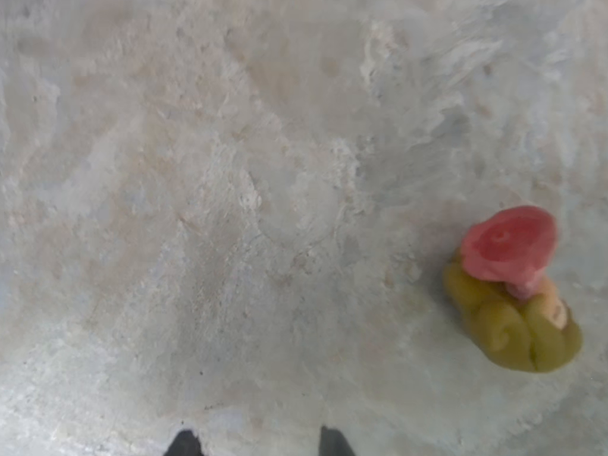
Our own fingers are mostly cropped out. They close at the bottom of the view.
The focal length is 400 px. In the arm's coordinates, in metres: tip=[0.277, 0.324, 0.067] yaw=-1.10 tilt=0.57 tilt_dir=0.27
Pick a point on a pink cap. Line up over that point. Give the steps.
Pink cap: at (510, 243)
Going straight down, the gripper lands at: (235, 379)
Error right in the picture ~ 0.089 m
Error up in the picture ~ 0.048 m
Picture right, in the arm's axes = (cos(yaw), sin(yaw)) = (cos(-1.10), sin(-1.10)) = (0.454, -0.891)
Picture up, in the arm's axes = (-sin(yaw), cos(yaw)) = (0.891, 0.454)
Move = error right * picture right + error up * picture up = 0.089 * (0.454, -0.891) + 0.048 * (0.891, 0.454) = (0.083, -0.058) m
New position = tip + move = (0.277, 0.324) + (0.083, -0.058) = (0.360, 0.266) m
Length of the move = sqrt(0.083**2 + (-0.058)**2) = 0.101 m
Lined up before moving (within 0.02 m)? 0.101 >= 0.02, so no
